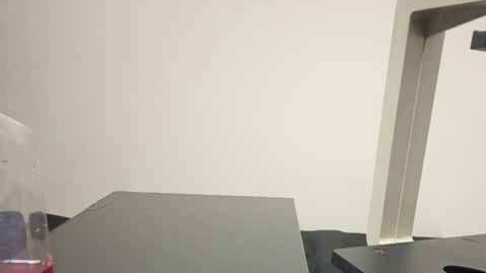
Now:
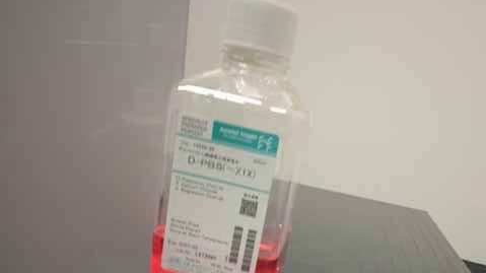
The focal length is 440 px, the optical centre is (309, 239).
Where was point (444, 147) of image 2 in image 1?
[323, 124]
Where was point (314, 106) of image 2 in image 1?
[183, 100]
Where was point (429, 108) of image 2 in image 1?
[300, 86]
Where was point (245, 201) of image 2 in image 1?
out of view
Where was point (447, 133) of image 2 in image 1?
[323, 110]
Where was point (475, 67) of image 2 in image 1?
[336, 39]
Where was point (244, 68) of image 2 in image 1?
out of view
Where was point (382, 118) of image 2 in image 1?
[255, 103]
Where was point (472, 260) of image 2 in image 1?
hidden
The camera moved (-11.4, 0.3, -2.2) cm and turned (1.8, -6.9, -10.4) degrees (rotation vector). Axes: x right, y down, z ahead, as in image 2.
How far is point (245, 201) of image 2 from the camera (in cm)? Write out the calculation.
In image 1: out of view, so can't triangulate
Depth ≈ 24.5 cm
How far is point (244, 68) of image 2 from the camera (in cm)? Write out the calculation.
In image 1: out of view, so can't triangulate
Depth ≈ 24.6 cm
